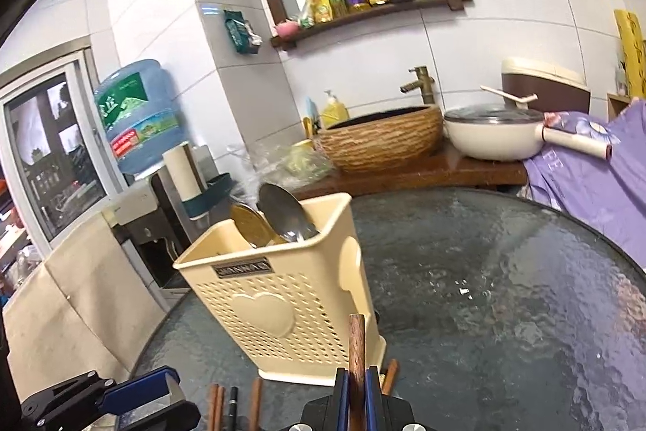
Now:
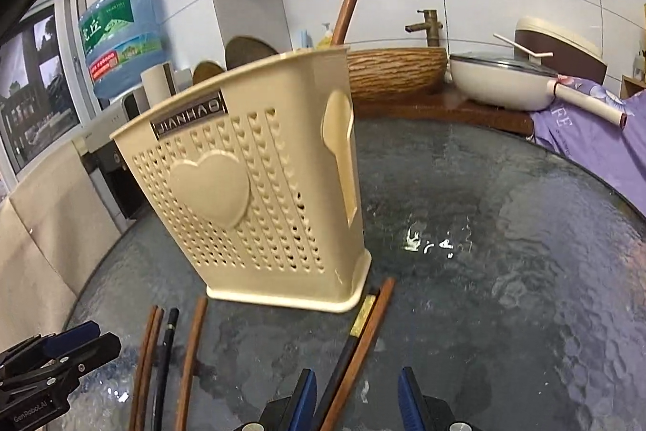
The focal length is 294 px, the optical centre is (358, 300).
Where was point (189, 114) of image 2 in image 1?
[244, 267]
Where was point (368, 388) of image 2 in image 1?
out of view
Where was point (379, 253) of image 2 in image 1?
[391, 337]
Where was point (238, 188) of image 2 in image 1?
[285, 315]
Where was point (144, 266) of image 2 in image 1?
[197, 347]
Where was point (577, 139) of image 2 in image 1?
[569, 180]
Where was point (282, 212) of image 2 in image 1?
[317, 329]
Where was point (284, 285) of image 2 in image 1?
[322, 371]
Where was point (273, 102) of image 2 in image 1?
[304, 268]
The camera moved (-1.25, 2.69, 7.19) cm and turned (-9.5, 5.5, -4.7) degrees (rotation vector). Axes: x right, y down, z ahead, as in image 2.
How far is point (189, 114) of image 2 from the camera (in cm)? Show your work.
Match in image 1: (244, 267)
Lens distortion: too large to triangulate
Estimated depth ≈ 9.7 cm
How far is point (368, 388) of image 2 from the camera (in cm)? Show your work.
Match in image 1: out of view, so can't triangulate
Estimated depth ≈ 16.0 cm
